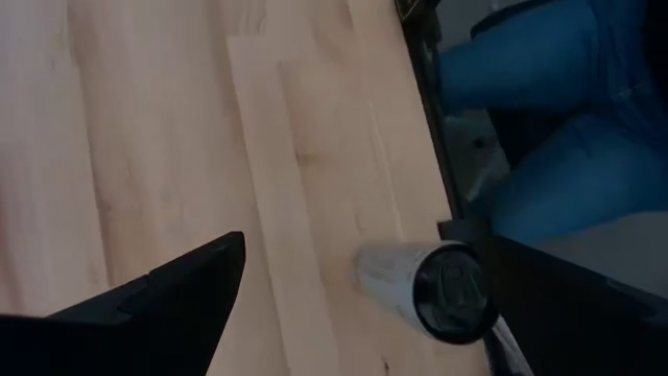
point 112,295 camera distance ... 6.5 centimetres.
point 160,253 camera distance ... 30.6 centimetres.
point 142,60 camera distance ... 32.8 centimetres.
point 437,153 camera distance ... 37.1 centimetres.
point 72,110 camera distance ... 31.0 centimetres.
